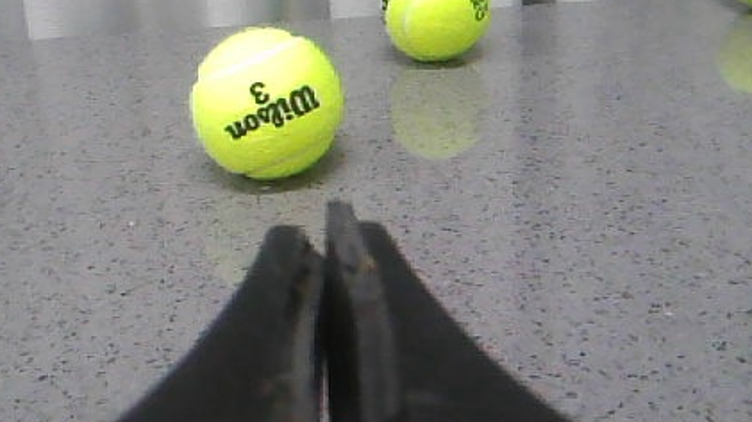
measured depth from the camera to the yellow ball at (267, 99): 36.8 centimeters.
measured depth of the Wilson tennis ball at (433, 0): 51.9 centimeters.
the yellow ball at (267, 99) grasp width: 6.4 centimeters.
